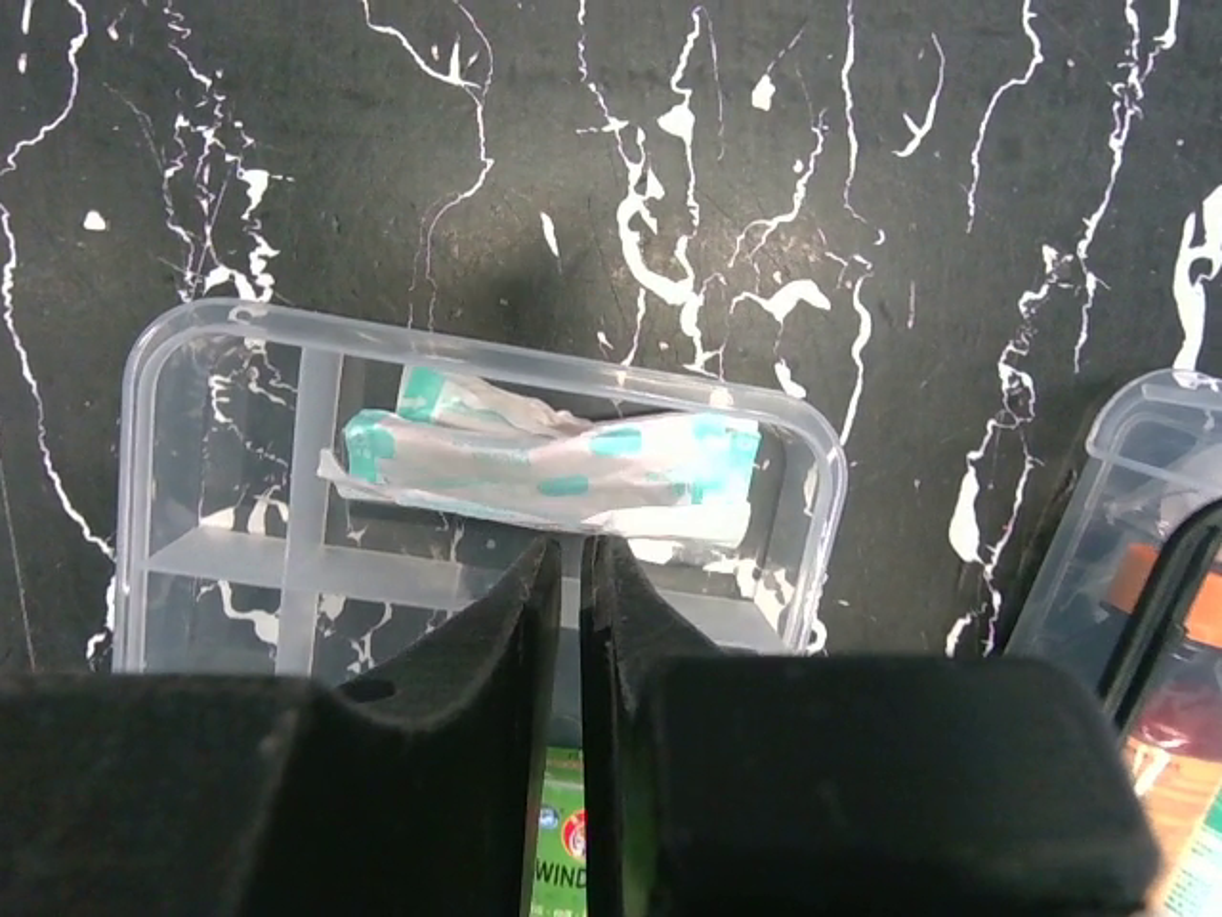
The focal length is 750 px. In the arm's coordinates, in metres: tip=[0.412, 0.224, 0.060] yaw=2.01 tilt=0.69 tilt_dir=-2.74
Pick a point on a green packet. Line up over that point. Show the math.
Green packet: pixel (566, 868)
Where the gripper would land: (570, 506)
Error right in the picture: about -0.001 m
Error up in the picture: about -0.090 m
Picture right, in the arm's axes = (cos(yaw), sin(yaw)) = (cos(2.01), sin(2.01)) = (-0.425, 0.905)
Picture up, in the arm's axes = (-sin(yaw), cos(yaw)) = (-0.905, -0.425)
Move = error right * picture right + error up * picture up = -0.001 * (-0.425, 0.905) + (-0.090) * (-0.905, -0.425) = (0.082, 0.037) m
Target = tip + move = (0.412, 0.224) + (0.082, 0.037) = (0.494, 0.261) m
Distance to move = sqrt(0.082^2 + 0.037^2) = 0.090 m
Lined up already (within 0.02 m)? 0.090 >= 0.02, so no
